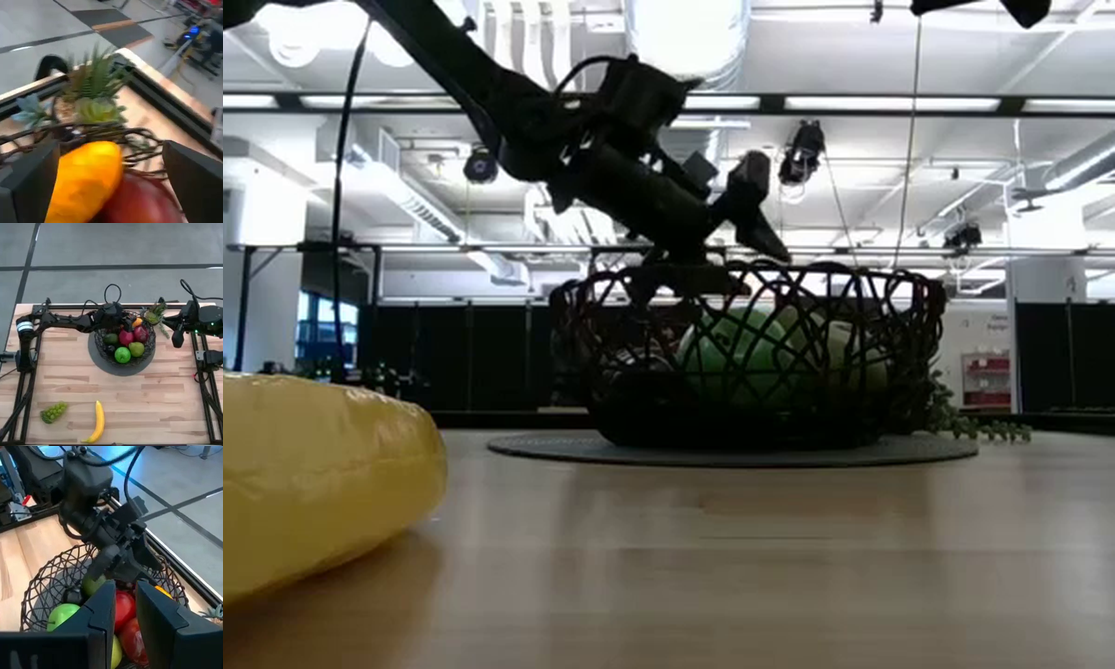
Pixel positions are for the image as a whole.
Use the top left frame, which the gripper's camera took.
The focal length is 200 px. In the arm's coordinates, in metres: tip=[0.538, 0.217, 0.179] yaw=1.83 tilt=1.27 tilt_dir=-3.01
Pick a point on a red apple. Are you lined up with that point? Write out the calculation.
Red apple: pixel (142, 201)
Where the gripper would land if lowered vertically: (72, 203)
Error right in the image ≈ 0.062 m
Error up in the image ≈ 0.014 m
Image right, in the arm's axes = (cos(yaw), sin(yaw)) = (cos(1.83), sin(1.83)) = (-0.256, 0.967)
Image up, in the arm's axes = (-sin(yaw), cos(yaw)) = (-0.967, -0.256)
Move = error right × image right + error up × image up = 0.062 × (-0.256, 0.967) + 0.014 × (-0.967, -0.256) = (-0.029, 0.056) m
Goal = tip + move = (0.538, 0.217) + (-0.029, 0.056) = (0.509, 0.273) m
Distance to move = √((-0.029)² + 0.056²) = 0.063 m
Lined up (within 0.02 m)? 0.063 ≥ 0.02, so no
